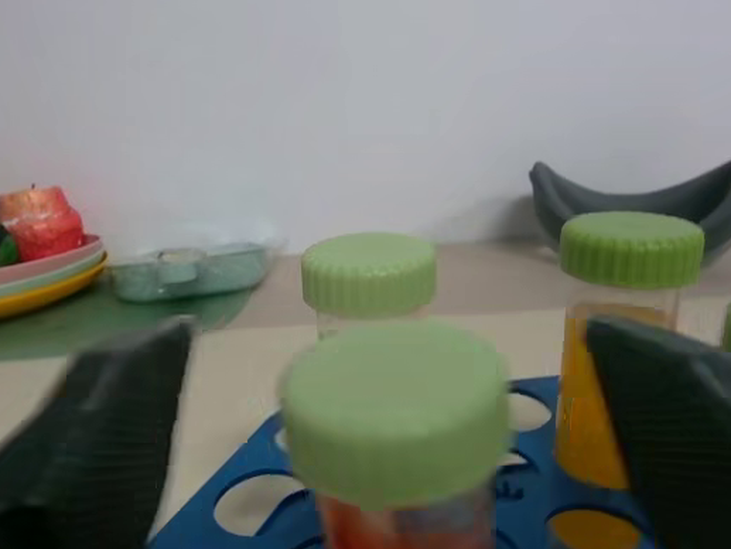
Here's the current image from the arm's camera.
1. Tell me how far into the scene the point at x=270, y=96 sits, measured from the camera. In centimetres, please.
53.5 centimetres
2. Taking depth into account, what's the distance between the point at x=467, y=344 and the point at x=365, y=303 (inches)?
1.8 inches
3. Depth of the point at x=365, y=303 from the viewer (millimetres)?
133 millimetres
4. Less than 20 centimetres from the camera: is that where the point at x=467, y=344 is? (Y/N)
Y
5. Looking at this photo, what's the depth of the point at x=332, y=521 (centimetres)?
8.5 centimetres
